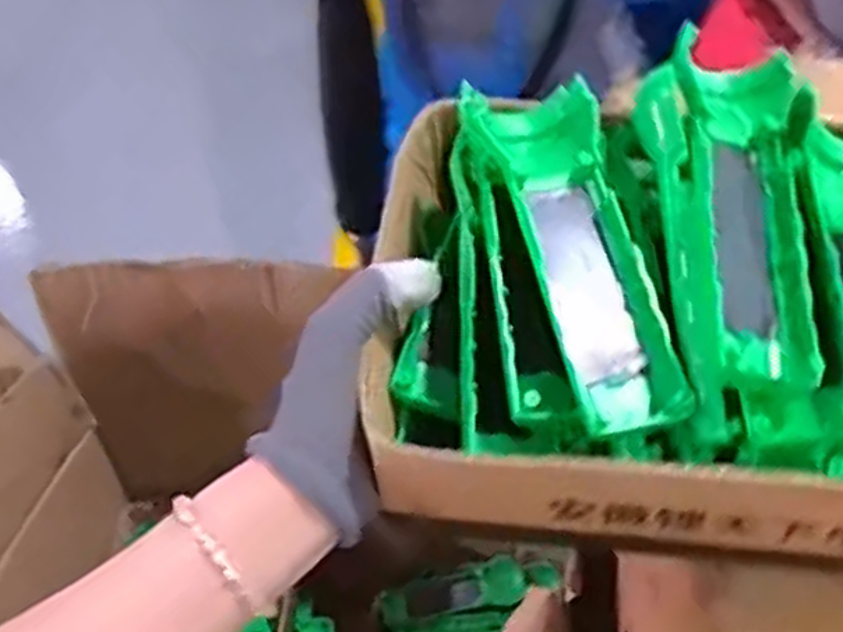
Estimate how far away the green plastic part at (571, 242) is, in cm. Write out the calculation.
Opposite edges: (575, 77), (589, 440)
Physical size ~ 15.4 cm
Size in the image = sqrt((589 - 575)**2 + (440 - 77)**2) = 363 px
Focal length ~ 970 px
Depth = focal length * physical size / size in the image = 970 * 15.4 / 363 = 41.2 cm
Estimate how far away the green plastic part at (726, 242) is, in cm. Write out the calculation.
Opposite edges: (685, 27), (737, 451)
Physical size ~ 17.3 cm
Size in the image = sqrt((737 - 685)**2 + (451 - 27)**2) = 427 px
Depth = focal length * physical size / size in the image = 970 * 17.3 / 427 = 39.3 cm
